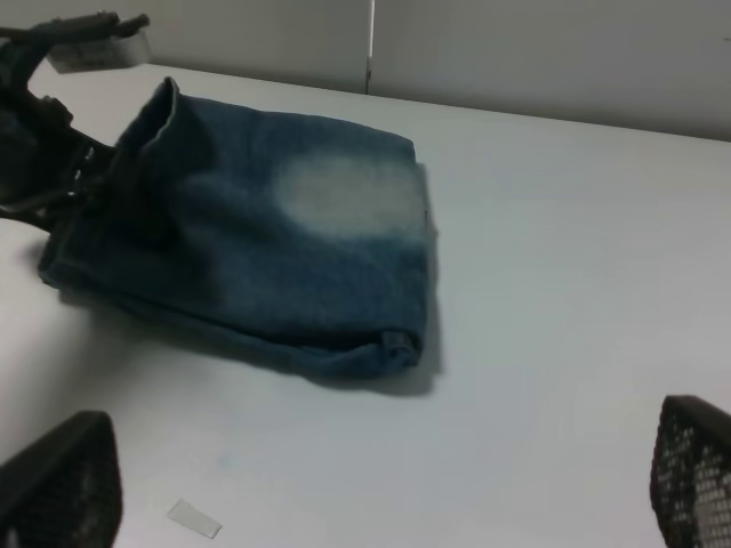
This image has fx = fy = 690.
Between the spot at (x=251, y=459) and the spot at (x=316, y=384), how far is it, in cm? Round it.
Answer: 6
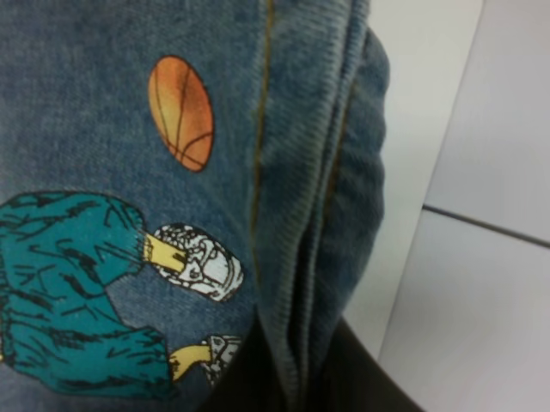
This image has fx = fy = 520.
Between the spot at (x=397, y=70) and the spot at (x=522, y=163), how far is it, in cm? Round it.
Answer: 10
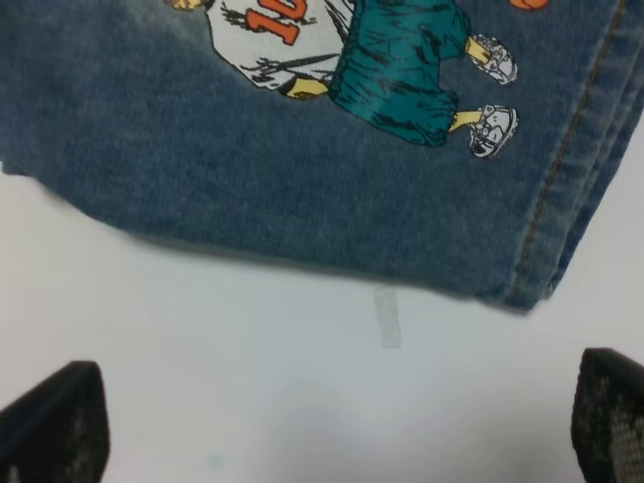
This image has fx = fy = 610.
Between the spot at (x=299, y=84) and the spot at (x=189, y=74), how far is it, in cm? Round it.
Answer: 4
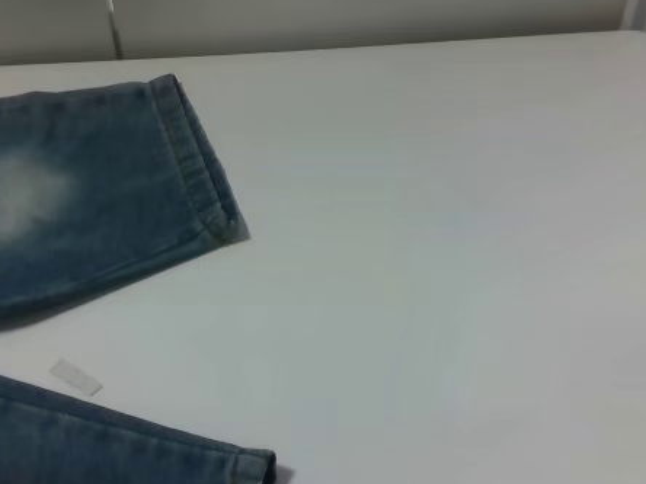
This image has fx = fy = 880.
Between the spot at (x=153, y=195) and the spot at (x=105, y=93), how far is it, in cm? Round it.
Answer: 11
